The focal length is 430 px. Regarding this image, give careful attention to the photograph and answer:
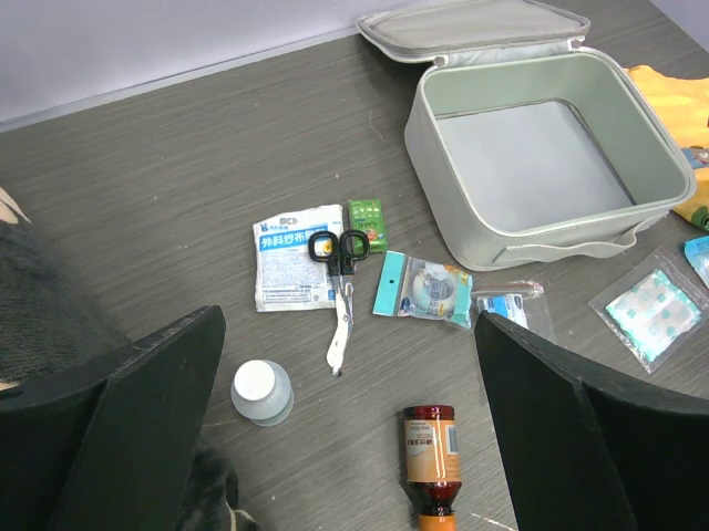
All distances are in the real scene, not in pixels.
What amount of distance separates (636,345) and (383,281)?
27.2 cm

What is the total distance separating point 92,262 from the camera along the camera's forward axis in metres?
0.436

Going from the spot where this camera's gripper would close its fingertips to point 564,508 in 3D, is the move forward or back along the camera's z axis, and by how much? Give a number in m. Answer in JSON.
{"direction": "back", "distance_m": 0.062}

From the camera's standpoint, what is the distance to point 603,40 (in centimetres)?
65.7

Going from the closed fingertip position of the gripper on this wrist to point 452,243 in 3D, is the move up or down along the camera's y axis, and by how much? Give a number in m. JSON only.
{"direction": "up", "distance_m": 0.042}

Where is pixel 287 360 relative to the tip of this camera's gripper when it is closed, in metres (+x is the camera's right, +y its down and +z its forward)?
(-0.061, 0.071, 0.263)

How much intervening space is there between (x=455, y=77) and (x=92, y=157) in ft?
1.390

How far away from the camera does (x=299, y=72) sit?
0.573 meters

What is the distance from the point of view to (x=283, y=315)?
0.431 meters

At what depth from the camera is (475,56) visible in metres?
0.486

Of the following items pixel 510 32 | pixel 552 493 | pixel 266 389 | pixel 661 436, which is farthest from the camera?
pixel 510 32

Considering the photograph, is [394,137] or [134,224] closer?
[134,224]

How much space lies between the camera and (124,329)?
0.411 meters

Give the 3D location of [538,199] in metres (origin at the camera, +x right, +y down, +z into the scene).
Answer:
(0.218, -0.080, 0.511)

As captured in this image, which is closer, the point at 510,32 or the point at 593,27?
the point at 510,32

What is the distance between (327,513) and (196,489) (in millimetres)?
149

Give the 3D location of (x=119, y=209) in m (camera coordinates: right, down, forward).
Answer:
(-0.254, -0.063, 0.465)

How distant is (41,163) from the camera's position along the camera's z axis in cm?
48.1

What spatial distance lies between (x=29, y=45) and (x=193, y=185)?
0.222 metres

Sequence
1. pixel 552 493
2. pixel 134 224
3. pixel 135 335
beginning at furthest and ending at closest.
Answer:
1. pixel 134 224
2. pixel 135 335
3. pixel 552 493

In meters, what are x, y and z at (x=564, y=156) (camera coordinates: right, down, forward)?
(0.265, -0.140, 0.544)

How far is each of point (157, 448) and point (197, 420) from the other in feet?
0.086

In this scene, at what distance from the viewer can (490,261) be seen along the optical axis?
0.444m

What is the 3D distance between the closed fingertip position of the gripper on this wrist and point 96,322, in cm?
20.4

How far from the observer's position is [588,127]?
56.8 cm

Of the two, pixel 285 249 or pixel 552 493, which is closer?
pixel 552 493

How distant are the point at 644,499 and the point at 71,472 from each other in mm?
91
